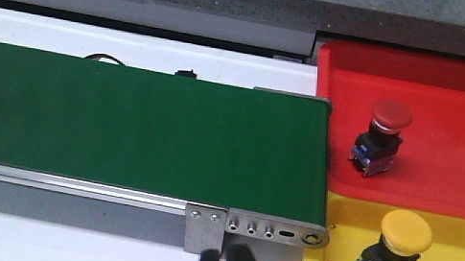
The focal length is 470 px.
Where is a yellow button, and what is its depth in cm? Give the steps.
Pixel: (406, 231)
Opposite edges: (382, 232), (431, 232)
Size in pixels = 431 - 382 = 49 px
True size ≈ 3.7 cm
Distance from the camera = focal length · true size / size in pixels = 470 · 3.7 / 49 = 35.5 cm
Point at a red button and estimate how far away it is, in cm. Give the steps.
Pixel: (391, 113)
Opposite edges: (373, 114), (411, 114)
Size in pixels = 411 - 373 = 38 px
True size ≈ 3.5 cm
Distance from the camera = focal length · true size / size in pixels = 470 · 3.5 / 38 = 43.3 cm
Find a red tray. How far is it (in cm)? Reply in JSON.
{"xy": [461, 164], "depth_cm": 51.4}
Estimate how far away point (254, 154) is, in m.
0.408
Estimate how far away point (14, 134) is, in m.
0.400
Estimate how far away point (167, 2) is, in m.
0.587
